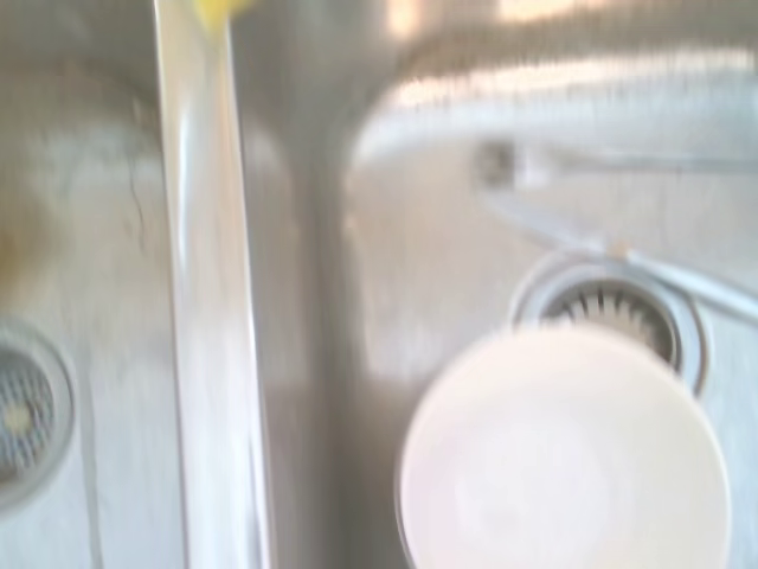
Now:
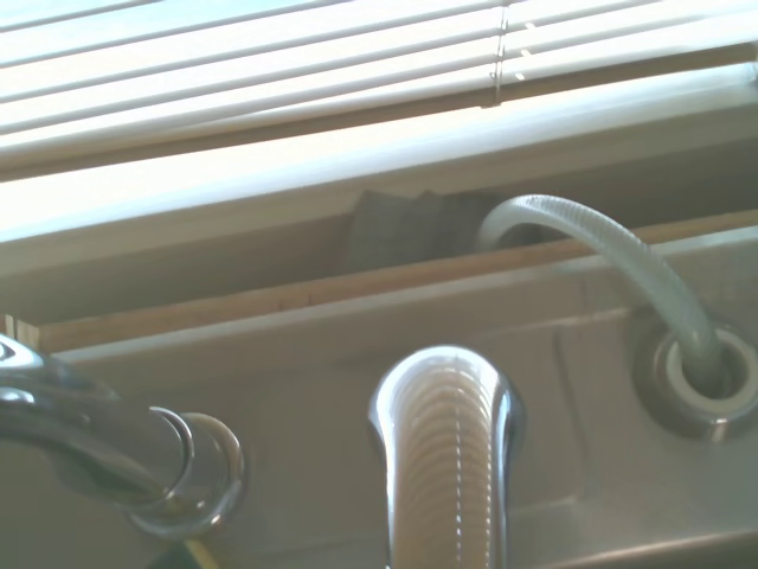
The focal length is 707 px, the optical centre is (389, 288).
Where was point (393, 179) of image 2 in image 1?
out of view
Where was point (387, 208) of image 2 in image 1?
out of view
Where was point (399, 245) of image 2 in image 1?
out of view
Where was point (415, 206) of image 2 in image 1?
out of view
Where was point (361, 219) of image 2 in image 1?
out of view
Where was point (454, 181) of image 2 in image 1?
out of view
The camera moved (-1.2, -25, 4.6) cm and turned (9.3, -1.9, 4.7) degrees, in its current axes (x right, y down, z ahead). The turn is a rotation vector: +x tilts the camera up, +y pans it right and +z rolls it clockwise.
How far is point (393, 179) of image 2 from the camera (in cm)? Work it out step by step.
Match in image 1: out of view, so can't triangulate
Depth by eye ≈ 36.9 cm
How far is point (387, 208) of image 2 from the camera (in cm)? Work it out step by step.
Match in image 1: out of view, so can't triangulate
Depth by eye ≈ 37.5 cm
